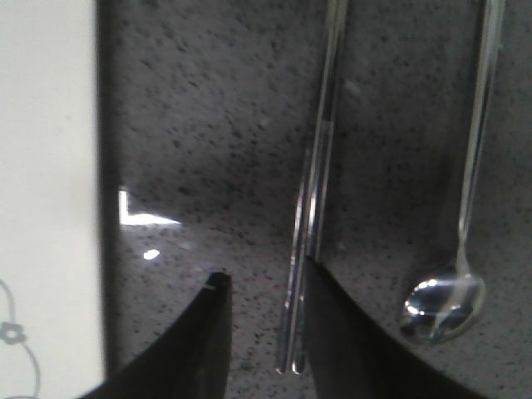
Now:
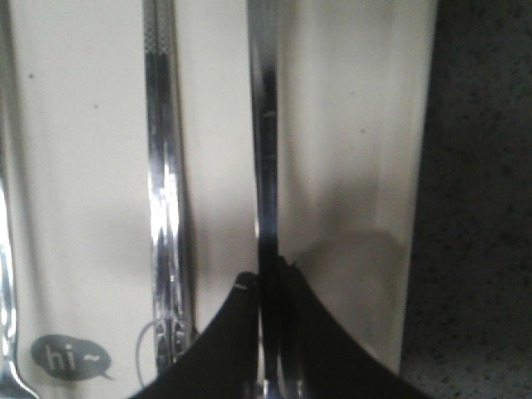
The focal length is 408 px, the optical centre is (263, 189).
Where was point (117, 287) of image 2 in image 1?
out of view
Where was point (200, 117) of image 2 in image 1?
out of view
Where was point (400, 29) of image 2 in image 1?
[80, 39]
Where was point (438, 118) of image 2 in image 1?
[122, 105]
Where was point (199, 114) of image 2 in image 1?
out of view
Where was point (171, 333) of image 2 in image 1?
out of view
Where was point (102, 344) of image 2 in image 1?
out of view
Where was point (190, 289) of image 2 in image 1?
out of view
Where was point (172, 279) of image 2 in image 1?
out of view
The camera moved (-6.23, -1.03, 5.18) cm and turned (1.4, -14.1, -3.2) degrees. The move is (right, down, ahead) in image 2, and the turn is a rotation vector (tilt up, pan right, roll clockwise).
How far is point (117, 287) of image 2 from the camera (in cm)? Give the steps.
In image 1: out of view, so can't triangulate
Estimated depth ≈ 14.4 cm
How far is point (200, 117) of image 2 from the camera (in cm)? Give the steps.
In image 1: out of view, so can't triangulate
Estimated depth ≈ 12.8 cm
